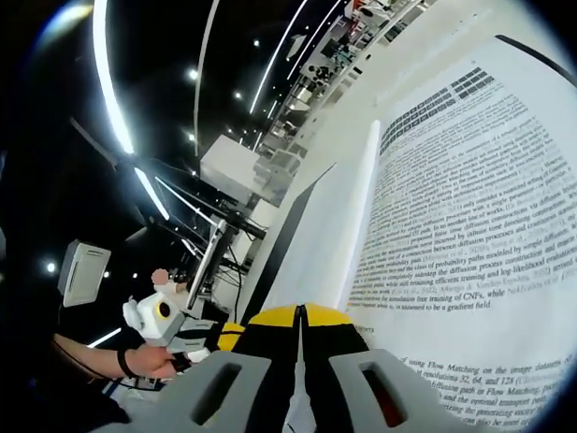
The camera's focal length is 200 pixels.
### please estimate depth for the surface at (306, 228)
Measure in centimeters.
From where the picture was taken, the surface at (306, 228) is about 30.1 cm away.

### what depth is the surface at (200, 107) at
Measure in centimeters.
The surface at (200, 107) appears at a camera distance of 332.5 cm.

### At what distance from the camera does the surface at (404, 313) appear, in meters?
The z-distance from the camera to the surface at (404, 313) is 0.073 m.

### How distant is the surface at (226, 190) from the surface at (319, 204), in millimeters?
The distance separating the surface at (319, 204) and the surface at (226, 190) is roughly 4777 mm.

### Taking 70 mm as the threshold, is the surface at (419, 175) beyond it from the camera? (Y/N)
Y.

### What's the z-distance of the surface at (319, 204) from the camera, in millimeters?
The camera is separated from the surface at (319, 204) by 306 mm.

